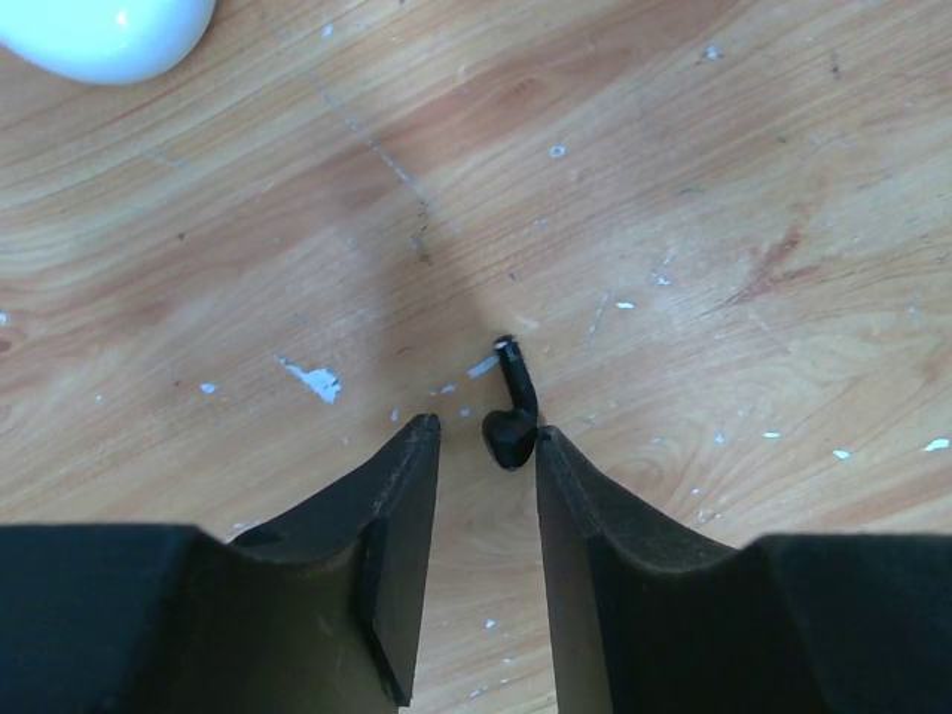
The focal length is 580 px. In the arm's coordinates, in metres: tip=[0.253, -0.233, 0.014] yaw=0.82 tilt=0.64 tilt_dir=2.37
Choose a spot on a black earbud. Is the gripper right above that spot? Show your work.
Black earbud: pixel (516, 405)
Where the gripper would land: (482, 433)
Offset right in the image: about 0.009 m
Offset up in the image: about 0.007 m
Image right, in the arm's axes = (cos(yaw), sin(yaw)) = (cos(0.82), sin(0.82)) = (0.682, 0.731)
Image up, in the arm's axes = (-sin(yaw), cos(yaw)) = (-0.731, 0.682)
Move = offset right * image right + offset up * image up = 0.009 * (0.682, 0.731) + 0.007 * (-0.731, 0.682) = (0.001, 0.011) m
Goal = tip + move = (0.253, -0.233) + (0.001, 0.011) = (0.254, -0.222) m
Distance to move = sqrt(0.001^2 + 0.011^2) = 0.011 m
Lined up (within 0.02 m)? 0.011 < 0.02, so yes
